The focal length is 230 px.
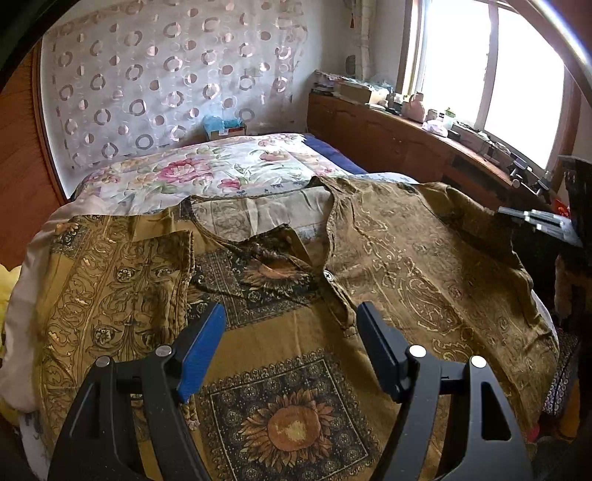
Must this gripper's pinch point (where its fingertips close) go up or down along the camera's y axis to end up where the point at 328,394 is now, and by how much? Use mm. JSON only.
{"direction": "down", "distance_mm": 65}

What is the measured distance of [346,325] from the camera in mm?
168

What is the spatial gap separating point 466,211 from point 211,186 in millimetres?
819

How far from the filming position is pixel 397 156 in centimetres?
136.3

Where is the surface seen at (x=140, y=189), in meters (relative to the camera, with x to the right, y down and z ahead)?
(-0.621, -0.246, 0.787)

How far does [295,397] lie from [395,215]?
26.4 cm

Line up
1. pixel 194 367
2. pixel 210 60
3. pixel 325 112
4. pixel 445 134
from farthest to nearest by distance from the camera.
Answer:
pixel 325 112 → pixel 210 60 → pixel 445 134 → pixel 194 367

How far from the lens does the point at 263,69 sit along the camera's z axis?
1523 mm

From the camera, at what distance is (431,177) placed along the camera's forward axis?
3.930 feet

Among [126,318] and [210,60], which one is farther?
[210,60]

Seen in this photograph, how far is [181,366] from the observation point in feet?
0.21

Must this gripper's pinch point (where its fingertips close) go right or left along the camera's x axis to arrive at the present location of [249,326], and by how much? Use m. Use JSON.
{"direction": "left", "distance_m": 0.031}

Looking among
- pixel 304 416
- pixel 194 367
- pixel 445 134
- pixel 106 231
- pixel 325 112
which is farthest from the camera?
pixel 325 112

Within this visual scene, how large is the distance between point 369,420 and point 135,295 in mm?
211

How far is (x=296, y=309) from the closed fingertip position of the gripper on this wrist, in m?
0.06

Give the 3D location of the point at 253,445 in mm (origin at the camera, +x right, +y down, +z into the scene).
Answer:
(-23, 122, 103)

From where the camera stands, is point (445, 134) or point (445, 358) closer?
point (445, 358)

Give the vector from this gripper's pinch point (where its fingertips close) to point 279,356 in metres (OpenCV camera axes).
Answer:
(-0.007, 0.042, 0.021)

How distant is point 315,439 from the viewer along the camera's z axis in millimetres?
108

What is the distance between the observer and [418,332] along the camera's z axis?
0.17 metres

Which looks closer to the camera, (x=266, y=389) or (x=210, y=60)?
(x=266, y=389)

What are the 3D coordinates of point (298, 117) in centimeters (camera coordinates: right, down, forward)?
(8.1, -128.7, 199.2)

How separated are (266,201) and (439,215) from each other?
0.28 m

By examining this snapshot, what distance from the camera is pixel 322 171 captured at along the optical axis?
3.276 feet

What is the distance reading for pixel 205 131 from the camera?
170.8 centimetres

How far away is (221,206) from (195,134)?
183.5 centimetres

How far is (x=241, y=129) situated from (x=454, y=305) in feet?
6.11
